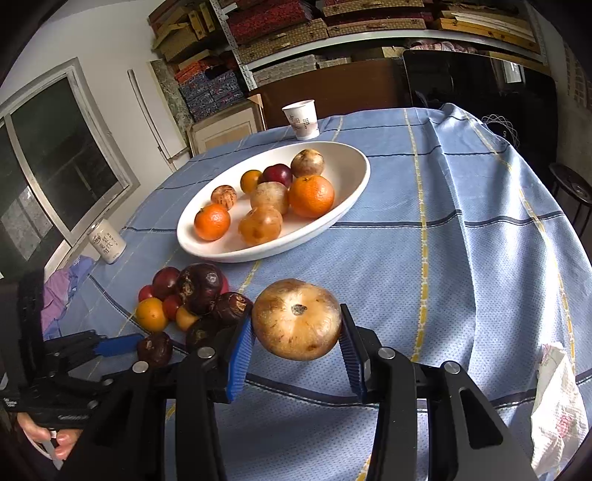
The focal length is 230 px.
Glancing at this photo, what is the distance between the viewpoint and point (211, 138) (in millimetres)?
1357

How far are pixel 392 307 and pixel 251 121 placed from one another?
4.596 ft

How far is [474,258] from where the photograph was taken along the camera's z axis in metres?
0.149

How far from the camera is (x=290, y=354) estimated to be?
0.099 metres

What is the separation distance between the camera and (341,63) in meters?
0.917

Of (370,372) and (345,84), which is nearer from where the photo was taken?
(370,372)

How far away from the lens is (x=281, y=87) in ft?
3.531

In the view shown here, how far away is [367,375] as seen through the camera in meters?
0.069

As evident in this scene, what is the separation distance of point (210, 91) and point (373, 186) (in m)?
1.620

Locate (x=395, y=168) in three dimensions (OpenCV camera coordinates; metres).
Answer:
(0.134, -0.116, 0.277)

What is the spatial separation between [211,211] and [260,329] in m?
0.186

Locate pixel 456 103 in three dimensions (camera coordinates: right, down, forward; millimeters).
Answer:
(776, -729, 727)

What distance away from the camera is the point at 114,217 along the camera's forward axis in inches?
41.56

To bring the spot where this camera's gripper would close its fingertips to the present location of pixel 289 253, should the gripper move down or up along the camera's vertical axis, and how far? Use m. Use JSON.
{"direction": "up", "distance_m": 0.036}

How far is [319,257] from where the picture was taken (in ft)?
0.678

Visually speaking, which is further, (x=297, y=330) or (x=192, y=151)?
(x=192, y=151)

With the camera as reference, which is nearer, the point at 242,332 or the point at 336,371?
the point at 242,332

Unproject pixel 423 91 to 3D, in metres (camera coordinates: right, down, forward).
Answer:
(0.607, -0.781, 0.771)

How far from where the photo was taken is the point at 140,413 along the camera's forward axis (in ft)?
0.136

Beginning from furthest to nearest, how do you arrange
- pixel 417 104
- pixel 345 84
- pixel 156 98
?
pixel 156 98
pixel 345 84
pixel 417 104

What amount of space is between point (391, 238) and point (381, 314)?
7.8cm

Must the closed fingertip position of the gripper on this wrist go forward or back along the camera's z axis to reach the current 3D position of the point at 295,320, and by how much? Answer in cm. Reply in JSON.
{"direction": "back", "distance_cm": 3.0}

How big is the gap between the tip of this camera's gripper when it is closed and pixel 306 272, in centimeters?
7.2

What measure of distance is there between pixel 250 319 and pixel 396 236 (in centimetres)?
15.3

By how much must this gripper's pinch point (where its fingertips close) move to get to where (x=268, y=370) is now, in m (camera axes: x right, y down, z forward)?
(-0.022, 0.048, 0.018)

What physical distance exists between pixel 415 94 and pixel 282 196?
1095mm

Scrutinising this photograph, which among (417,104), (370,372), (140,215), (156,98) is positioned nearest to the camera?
(370,372)
